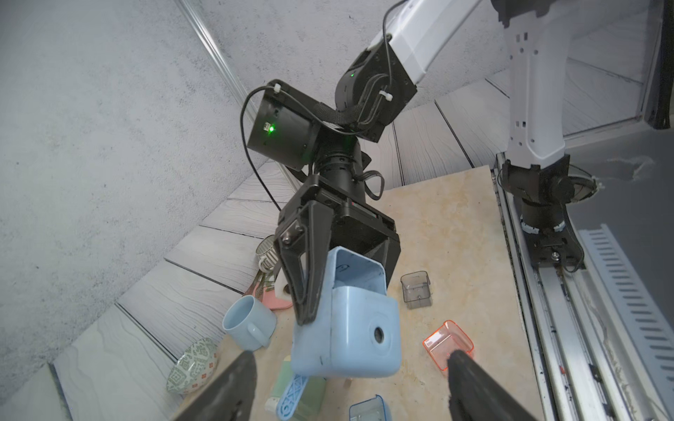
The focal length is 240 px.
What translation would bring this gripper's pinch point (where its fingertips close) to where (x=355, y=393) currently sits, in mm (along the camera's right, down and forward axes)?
(15, 206, 286)

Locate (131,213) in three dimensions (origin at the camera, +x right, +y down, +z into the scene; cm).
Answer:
(-48.6, -2.0, 53.6)

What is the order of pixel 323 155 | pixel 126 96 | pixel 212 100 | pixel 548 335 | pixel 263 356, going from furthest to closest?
pixel 212 100 > pixel 126 96 > pixel 263 356 > pixel 548 335 > pixel 323 155

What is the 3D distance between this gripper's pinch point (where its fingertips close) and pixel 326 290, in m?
0.06

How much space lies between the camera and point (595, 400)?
26.8cm

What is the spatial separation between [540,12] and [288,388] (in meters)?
0.45

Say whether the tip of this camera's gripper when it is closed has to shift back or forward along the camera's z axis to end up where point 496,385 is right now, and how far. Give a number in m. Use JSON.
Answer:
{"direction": "back", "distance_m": 0.024}

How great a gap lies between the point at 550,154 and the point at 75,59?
0.91 meters

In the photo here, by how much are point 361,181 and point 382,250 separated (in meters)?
0.07

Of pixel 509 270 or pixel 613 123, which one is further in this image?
pixel 613 123

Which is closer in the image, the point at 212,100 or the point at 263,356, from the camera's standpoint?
the point at 263,356

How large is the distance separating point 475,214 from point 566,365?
318mm

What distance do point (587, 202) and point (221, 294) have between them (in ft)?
2.87

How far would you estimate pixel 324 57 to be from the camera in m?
0.66

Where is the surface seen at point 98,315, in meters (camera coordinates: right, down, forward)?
(-0.497, 0.173, 0.474)

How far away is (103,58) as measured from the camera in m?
0.53

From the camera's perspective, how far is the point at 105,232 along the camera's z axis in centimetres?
49.7

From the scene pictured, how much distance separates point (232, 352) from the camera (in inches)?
22.43

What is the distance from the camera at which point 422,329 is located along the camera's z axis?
1.349ft

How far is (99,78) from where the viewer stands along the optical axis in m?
0.52

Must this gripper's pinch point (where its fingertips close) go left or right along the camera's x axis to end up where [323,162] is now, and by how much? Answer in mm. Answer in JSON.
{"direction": "left", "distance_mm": 22}

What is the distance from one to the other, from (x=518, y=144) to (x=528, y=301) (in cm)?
23.5

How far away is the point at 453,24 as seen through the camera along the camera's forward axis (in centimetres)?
26.4

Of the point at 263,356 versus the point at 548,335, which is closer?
the point at 548,335

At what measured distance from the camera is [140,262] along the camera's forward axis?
0.54 metres

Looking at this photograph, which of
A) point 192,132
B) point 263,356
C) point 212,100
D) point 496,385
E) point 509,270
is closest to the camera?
point 496,385

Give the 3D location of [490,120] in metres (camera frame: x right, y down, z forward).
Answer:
(0.390, -0.259, 0.633)
